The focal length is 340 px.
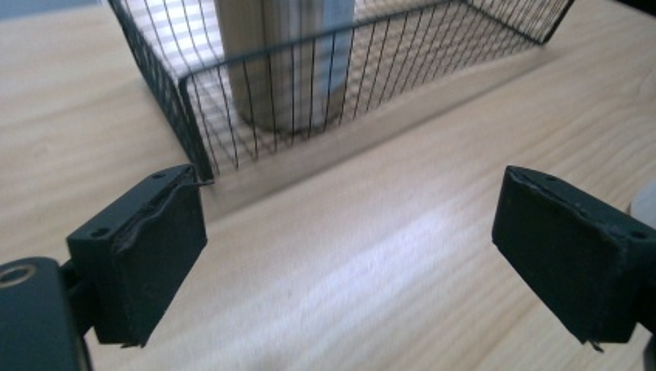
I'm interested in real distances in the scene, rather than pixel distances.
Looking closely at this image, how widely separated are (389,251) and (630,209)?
0.552 feet

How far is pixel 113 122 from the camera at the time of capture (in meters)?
0.238

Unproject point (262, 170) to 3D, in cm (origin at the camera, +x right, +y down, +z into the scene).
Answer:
(-4.2, -0.9, 21.9)

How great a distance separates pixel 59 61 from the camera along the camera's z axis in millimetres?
281

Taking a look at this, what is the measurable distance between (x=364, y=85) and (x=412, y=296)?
0.585ft

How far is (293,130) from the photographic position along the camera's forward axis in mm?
235

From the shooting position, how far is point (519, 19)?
0.381 metres

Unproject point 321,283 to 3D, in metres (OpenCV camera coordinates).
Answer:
(-0.003, 0.052, 0.176)

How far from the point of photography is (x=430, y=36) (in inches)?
13.50

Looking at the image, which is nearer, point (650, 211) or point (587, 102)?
point (650, 211)

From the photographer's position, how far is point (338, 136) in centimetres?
24.3

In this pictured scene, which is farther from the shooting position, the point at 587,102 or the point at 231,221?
the point at 587,102

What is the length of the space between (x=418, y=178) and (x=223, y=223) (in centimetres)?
12.8

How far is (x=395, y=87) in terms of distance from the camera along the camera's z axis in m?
0.285

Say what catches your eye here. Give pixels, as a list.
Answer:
- tumbler (285, 53)

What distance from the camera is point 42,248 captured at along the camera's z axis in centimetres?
17.8

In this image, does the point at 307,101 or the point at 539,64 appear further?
the point at 539,64

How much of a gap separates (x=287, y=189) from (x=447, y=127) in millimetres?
135
